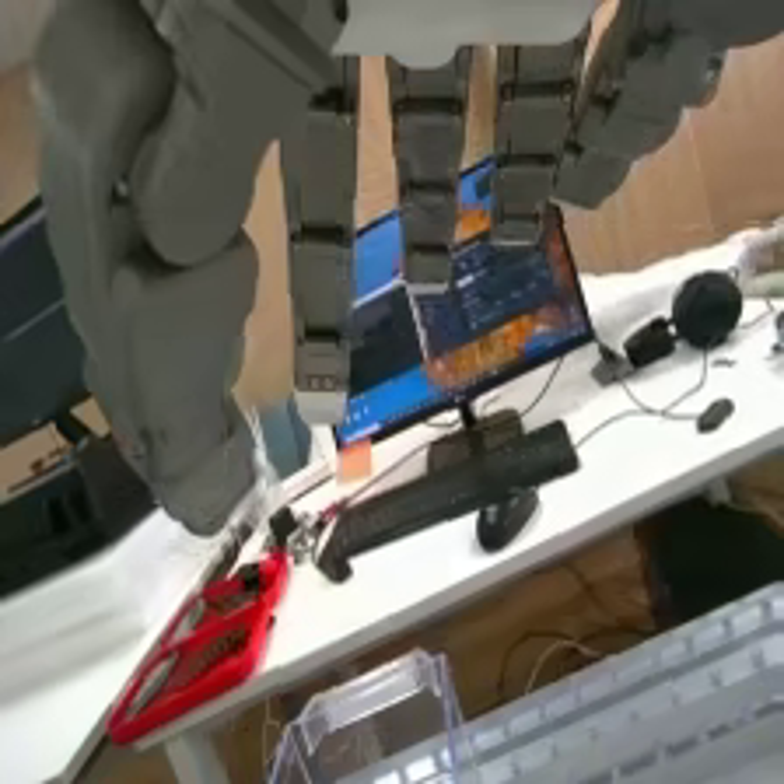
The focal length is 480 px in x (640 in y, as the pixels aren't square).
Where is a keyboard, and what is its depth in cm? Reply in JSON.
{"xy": [484, 477], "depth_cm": 80.1}
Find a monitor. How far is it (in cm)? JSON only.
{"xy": [505, 313], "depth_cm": 94.7}
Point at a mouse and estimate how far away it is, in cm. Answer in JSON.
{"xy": [498, 526], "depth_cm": 63.2}
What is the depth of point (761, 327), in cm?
85.6
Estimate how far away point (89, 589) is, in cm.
89.1
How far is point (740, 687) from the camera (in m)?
0.270
